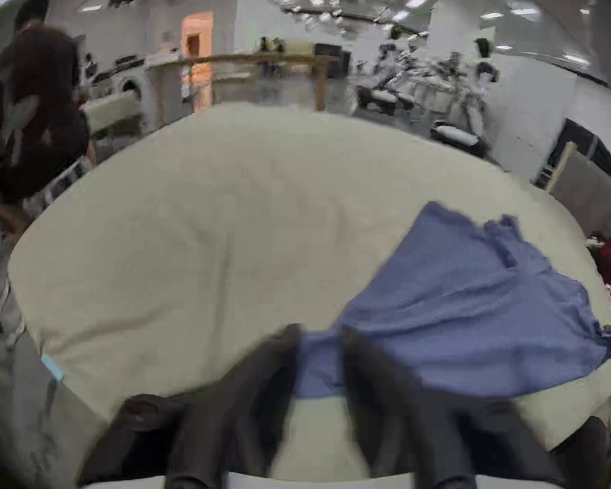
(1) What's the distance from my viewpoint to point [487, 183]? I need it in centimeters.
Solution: I'd estimate 59.3 cm.
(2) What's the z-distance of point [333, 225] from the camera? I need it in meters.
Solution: About 0.341 m from the camera.
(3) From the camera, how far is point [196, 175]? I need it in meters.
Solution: Depth: 0.414 m.
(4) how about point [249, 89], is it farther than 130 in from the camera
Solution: no
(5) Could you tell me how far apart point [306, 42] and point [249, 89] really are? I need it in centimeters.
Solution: Estimated: 532.8 cm.
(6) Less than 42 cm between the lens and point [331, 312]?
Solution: yes
